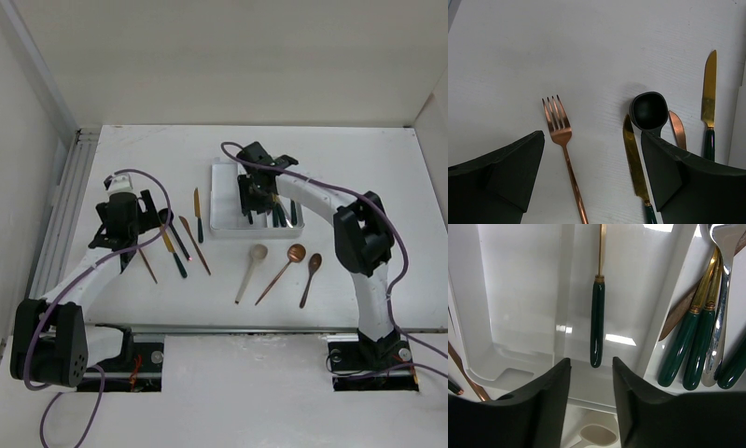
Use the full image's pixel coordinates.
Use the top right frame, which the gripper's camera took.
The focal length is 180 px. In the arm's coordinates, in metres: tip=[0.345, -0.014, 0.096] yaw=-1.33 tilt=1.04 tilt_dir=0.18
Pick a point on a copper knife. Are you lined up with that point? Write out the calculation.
Copper knife: pixel (677, 131)
Where the gripper would land if lowered vertically: (587, 137)
Offset right in the image ≈ 0.121 m
Offset up in the image ≈ 0.007 m
Image right, in the arm's axes = (cos(yaw), sin(yaw)) = (cos(-1.33), sin(-1.33)) = (0.238, -0.971)
Image up, in the arm's axes = (-sin(yaw), cos(yaw)) = (0.971, 0.238)
Move = offset right × image right + offset up × image up = 0.121 × (0.238, -0.971) + 0.007 × (0.971, 0.238) = (0.036, -0.116) m
New position = tip + move = (0.345, -0.014) + (0.036, -0.116) = (0.381, -0.130) m
Distance to move = √(0.036² + (-0.116)²) = 0.121 m
Lined up (within 0.02 m)? 0.121 ≥ 0.02, so no
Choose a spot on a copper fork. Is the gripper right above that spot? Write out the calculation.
Copper fork: pixel (562, 140)
Where the gripper would land if lowered vertically: (587, 137)
Offset right in the image ≈ -0.031 m
Offset up in the image ≈ -0.005 m
Image right, in the arm's axes = (cos(yaw), sin(yaw)) = (cos(-1.33), sin(-1.33)) = (0.238, -0.971)
Image up, in the arm's axes = (-sin(yaw), cos(yaw)) = (0.971, 0.238)
Move = offset right × image right + offset up × image up = -0.031 × (0.238, -0.971) + (-0.005) × (0.971, 0.238) = (-0.012, 0.029) m
New position = tip + move = (0.345, -0.014) + (-0.012, 0.029) = (0.333, 0.015) m
Distance to move = √((-0.012)² + 0.029²) = 0.031 m
Lined up (within 0.02 m)? 0.031 ≥ 0.02, so no
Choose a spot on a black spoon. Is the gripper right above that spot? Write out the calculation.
Black spoon: pixel (649, 110)
Where the gripper would land if lowered vertically: (587, 137)
Offset right in the image ≈ 0.078 m
Offset up in the image ≈ 0.032 m
Image right, in the arm's axes = (cos(yaw), sin(yaw)) = (cos(-1.33), sin(-1.33)) = (0.238, -0.971)
Image up, in the arm's axes = (-sin(yaw), cos(yaw)) = (0.971, 0.238)
Move = offset right × image right + offset up × image up = 0.078 × (0.238, -0.971) + 0.032 × (0.971, 0.238) = (0.050, -0.068) m
New position = tip + move = (0.345, -0.014) + (0.050, -0.068) = (0.395, -0.082) m
Distance to move = √(0.050² + (-0.068)²) = 0.084 m
Lined up (within 0.02 m)? 0.084 ≥ 0.02, so no
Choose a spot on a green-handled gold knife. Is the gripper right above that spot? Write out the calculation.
Green-handled gold knife: pixel (709, 103)
Where the gripper would land if lowered vertically: (587, 137)
Offset right in the image ≈ 0.171 m
Offset up in the image ≈ 0.046 m
Image right, in the arm's axes = (cos(yaw), sin(yaw)) = (cos(-1.33), sin(-1.33)) = (0.238, -0.971)
Image up, in the arm's axes = (-sin(yaw), cos(yaw)) = (0.971, 0.238)
Move = offset right × image right + offset up × image up = 0.171 × (0.238, -0.971) + 0.046 × (0.971, 0.238) = (0.085, -0.155) m
New position = tip + move = (0.345, -0.014) + (0.085, -0.155) = (0.430, -0.169) m
Distance to move = √(0.085² + (-0.155)²) = 0.177 m
Lined up (within 0.02 m)? 0.177 ≥ 0.02, so no
